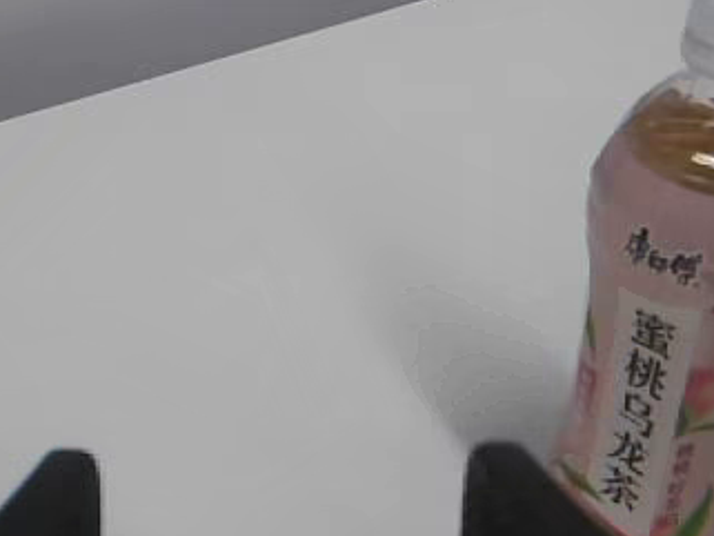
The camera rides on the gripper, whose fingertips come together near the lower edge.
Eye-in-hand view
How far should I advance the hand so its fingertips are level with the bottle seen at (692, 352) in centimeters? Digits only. 16.7
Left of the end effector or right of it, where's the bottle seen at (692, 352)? right
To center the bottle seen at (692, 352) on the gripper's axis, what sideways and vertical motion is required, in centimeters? 11.5 right and 7.0 down
